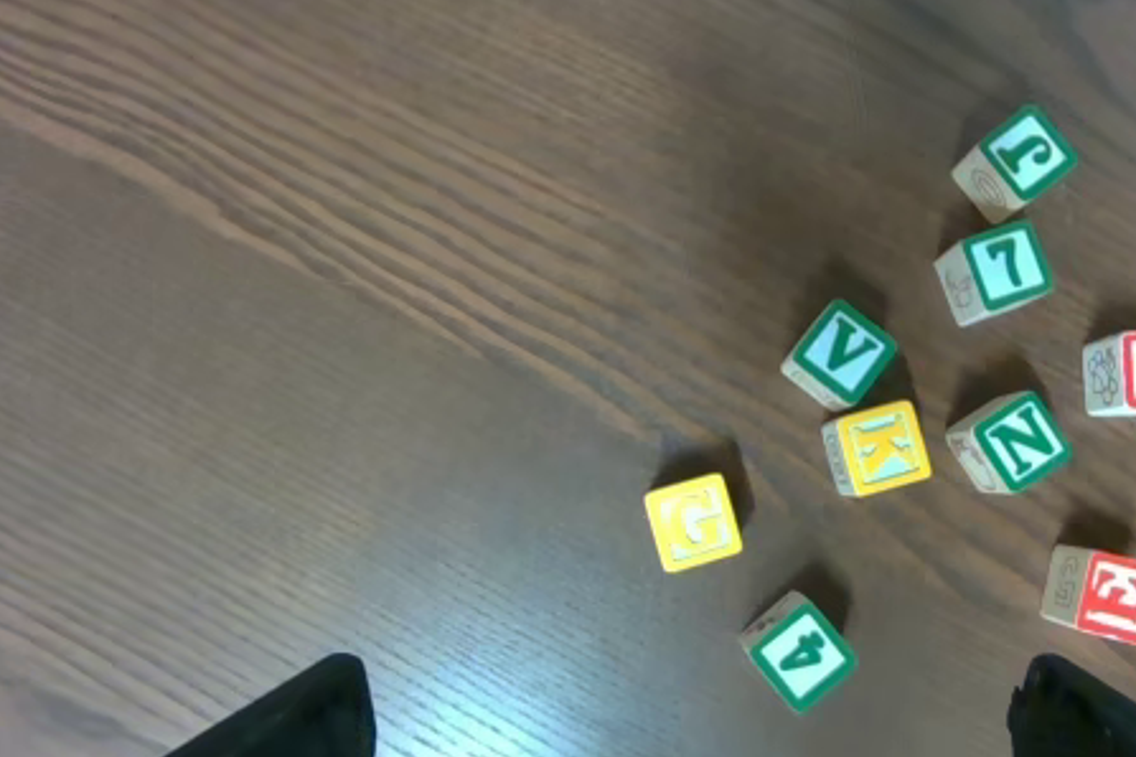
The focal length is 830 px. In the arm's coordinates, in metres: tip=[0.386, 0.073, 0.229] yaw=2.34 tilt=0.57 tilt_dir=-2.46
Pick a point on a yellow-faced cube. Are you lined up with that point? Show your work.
Yellow-faced cube: pixel (689, 516)
Spot straight below the gripper: (648, 563)
Error right in the picture ~ 0.015 m
Error up in the picture ~ 0.019 m
Picture right, in the arm's axes = (cos(yaw), sin(yaw)) = (cos(2.34), sin(2.34)) = (-0.696, 0.718)
Picture up, in the arm's axes = (-sin(yaw), cos(yaw)) = (-0.718, -0.696)
Move = error right * picture right + error up * picture up = 0.015 * (-0.696, 0.718) + 0.019 * (-0.718, -0.696) = (-0.024, -0.002) m
Goal = tip + move = (0.386, 0.073) + (-0.024, -0.002) = (0.362, 0.071) m
Distance to move = sqrt((-0.024)**2 + (-0.002)**2) = 0.024 m
Lined up (within 0.02 m)? 0.024 >= 0.02, so no
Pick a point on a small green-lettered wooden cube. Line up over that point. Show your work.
Small green-lettered wooden cube: pixel (796, 649)
Spot straight below the gripper: (648, 563)
Error right in the picture ~ 0.053 m
Error up in the picture ~ -0.028 m
Picture right, in the arm's axes = (cos(yaw), sin(yaw)) = (cos(2.34), sin(2.34)) = (-0.696, 0.718)
Picture up, in the arm's axes = (-sin(yaw), cos(yaw)) = (-0.718, -0.696)
Move = error right * picture right + error up * picture up = 0.053 * (-0.696, 0.718) + (-0.028) * (-0.718, -0.696) = (-0.017, 0.058) m
Goal = tip + move = (0.386, 0.073) + (-0.017, 0.058) = (0.369, 0.131) m
Distance to move = sqrt((-0.017)**2 + 0.058**2) = 0.060 m
Lined up to begin with (within 0.02 m)? 0.060 >= 0.02, so no
